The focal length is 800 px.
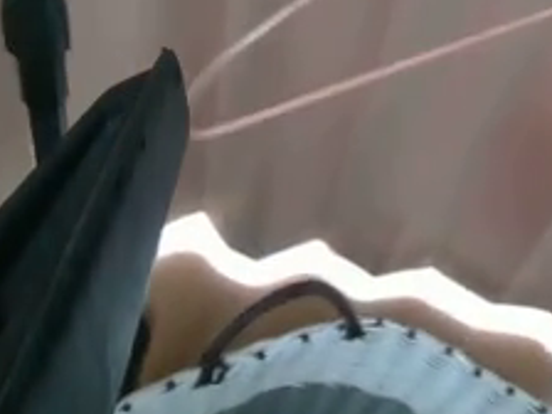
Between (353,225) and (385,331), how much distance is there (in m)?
0.438

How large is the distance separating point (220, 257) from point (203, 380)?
562 mm

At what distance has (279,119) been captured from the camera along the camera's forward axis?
39.09 inches

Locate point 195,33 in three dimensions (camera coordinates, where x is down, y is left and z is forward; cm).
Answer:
(-19.0, 8.4, 88.4)

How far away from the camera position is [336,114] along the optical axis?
96.6cm

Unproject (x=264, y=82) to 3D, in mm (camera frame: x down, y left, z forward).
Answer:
(-146, 9, 938)

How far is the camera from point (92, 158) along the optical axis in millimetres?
200

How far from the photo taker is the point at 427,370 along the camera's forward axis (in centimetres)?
77.8

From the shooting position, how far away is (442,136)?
0.972m

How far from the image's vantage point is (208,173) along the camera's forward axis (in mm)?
1115

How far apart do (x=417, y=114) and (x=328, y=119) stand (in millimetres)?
110

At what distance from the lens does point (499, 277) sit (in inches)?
48.52

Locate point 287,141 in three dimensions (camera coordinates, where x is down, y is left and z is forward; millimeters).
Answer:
(-84, -19, 1028)

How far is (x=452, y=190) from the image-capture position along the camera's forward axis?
1068 millimetres

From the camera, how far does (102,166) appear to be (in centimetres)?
19.8
